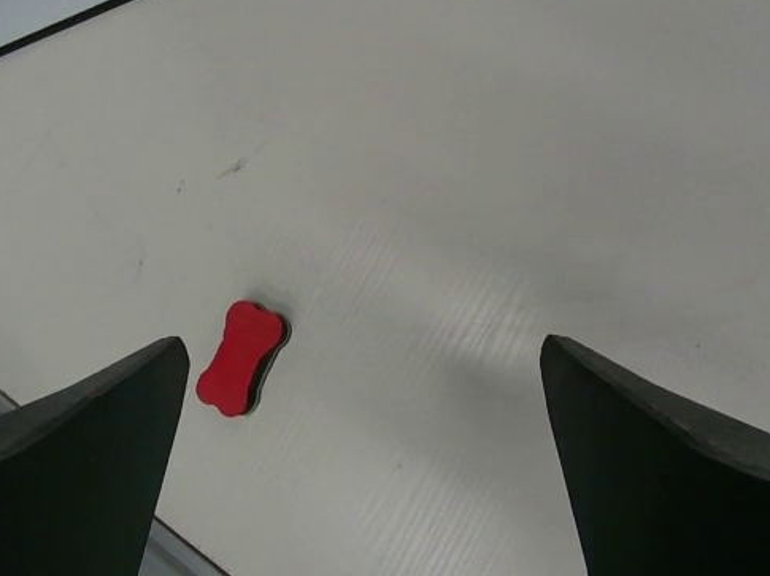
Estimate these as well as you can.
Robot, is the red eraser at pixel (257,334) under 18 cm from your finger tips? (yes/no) no
